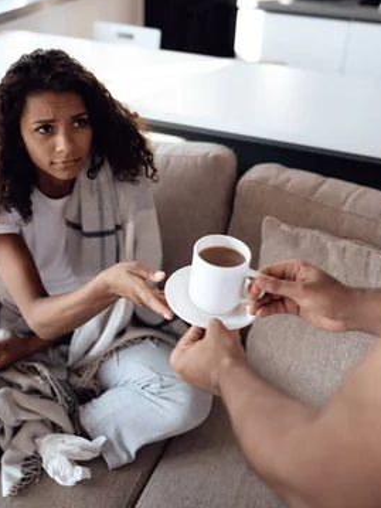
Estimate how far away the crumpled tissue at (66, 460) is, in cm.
121.8
